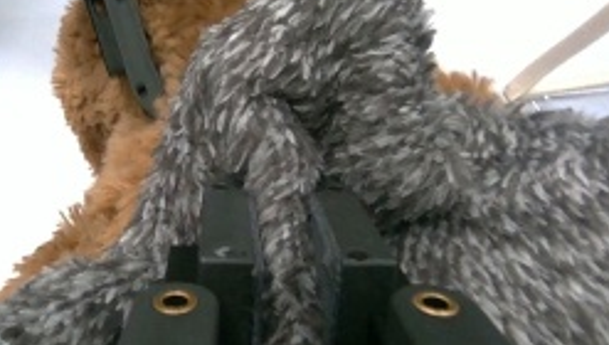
Depth reading at the point at (302, 208)?
1: 42.3 cm
2: 9.0 cm
3: 15.1 cm
4: 25.3 cm
-> 2
Any idea how far the point at (346, 328) is from the point at (311, 72)?
1: 2.3 cm
2: 18.6 cm
3: 9.2 cm
4: 4.6 cm
-> 4
Report the depth value at the point at (346, 328).
1: 7.4 cm
2: 4.5 cm
3: 12.1 cm
-> 1
Would the point at (287, 235) be more than 6 cm from the camera in this shot?
1: No
2: Yes
-> 2
